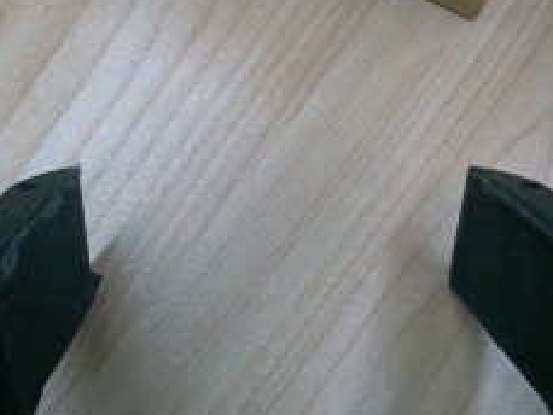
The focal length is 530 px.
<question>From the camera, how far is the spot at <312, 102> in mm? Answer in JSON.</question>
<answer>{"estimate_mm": 122}</answer>
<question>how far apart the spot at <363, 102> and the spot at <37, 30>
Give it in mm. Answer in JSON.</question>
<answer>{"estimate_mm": 82}</answer>
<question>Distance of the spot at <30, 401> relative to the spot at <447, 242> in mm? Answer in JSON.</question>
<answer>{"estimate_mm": 82}</answer>
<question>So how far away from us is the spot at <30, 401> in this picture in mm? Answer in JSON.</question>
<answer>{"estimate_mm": 65}</answer>
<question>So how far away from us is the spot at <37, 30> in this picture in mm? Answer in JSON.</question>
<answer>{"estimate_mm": 126}</answer>
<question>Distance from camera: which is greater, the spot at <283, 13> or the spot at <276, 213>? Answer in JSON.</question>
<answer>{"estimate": "spot at <283, 13>"}</answer>
